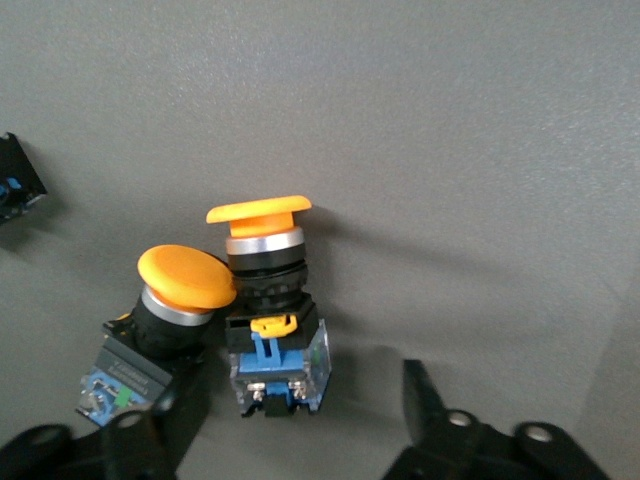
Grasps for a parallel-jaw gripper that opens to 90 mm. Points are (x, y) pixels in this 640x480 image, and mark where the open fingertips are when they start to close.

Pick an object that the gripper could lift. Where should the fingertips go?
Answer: [[193, 215], [257, 413]]

